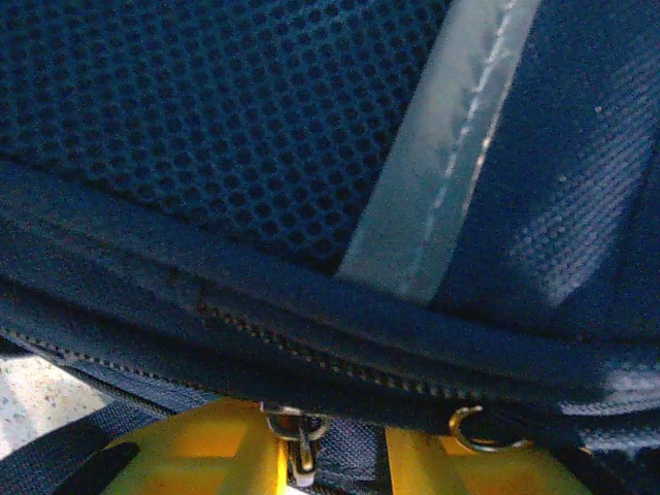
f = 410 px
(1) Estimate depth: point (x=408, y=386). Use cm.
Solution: 6.0 cm
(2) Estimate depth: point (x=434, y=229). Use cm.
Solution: 6.1 cm
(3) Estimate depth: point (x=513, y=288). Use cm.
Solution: 6.0 cm
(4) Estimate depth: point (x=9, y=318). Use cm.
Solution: 6.1 cm
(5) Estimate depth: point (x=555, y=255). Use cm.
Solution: 6.1 cm
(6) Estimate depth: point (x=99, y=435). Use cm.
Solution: 15.1 cm
